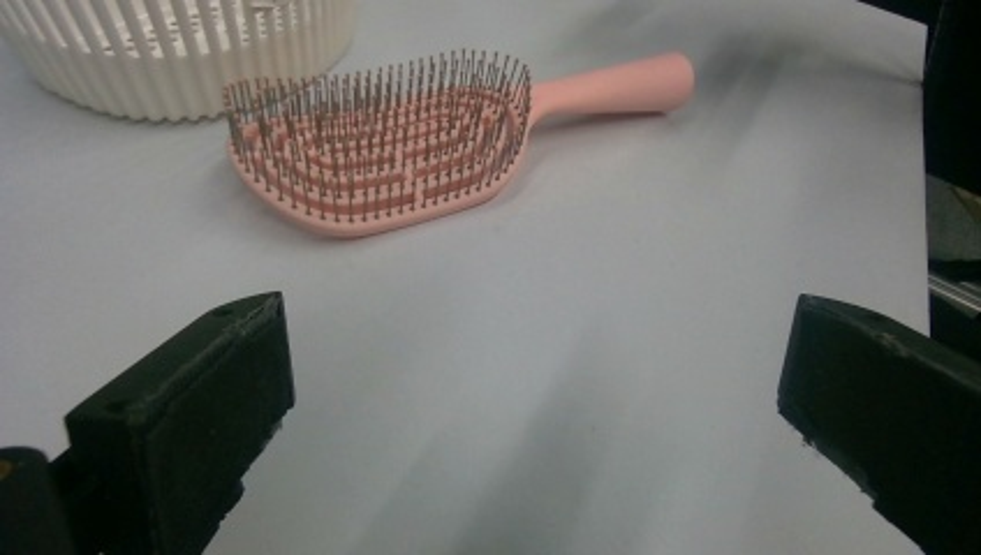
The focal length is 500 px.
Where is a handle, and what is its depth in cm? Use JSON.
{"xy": [644, 86], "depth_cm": 25.1}
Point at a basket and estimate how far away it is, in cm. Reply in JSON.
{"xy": [142, 58], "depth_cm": 18.5}
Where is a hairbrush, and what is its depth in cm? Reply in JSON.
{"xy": [375, 149], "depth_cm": 20.4}
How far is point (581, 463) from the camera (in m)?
0.15
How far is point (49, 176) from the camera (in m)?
0.18
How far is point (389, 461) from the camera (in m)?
0.14
